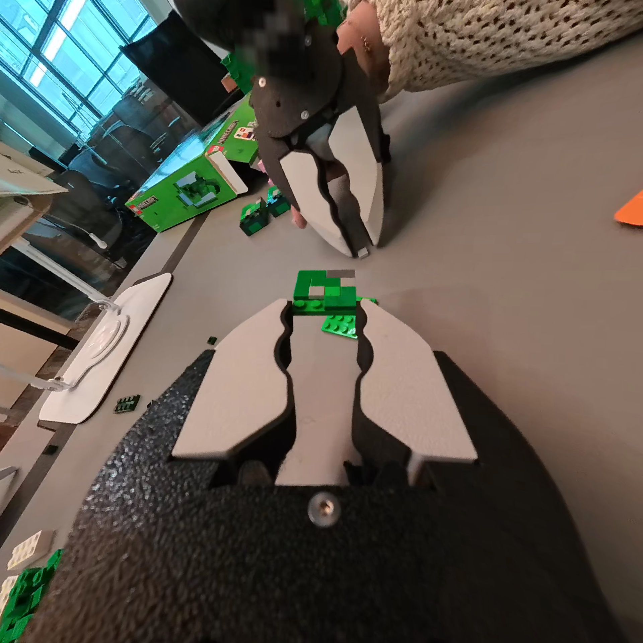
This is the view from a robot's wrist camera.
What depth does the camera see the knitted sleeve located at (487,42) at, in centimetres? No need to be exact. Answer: Roughly 19 centimetres.
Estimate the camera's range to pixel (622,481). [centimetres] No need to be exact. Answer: Its depth is about 9 centimetres.
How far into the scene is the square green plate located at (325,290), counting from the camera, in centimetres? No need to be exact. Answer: Depth: 14 centimetres.
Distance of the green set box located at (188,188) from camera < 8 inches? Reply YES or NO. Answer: NO
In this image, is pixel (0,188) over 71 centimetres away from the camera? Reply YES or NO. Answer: NO
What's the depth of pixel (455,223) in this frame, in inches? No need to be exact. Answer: Somewhere near 8 inches.
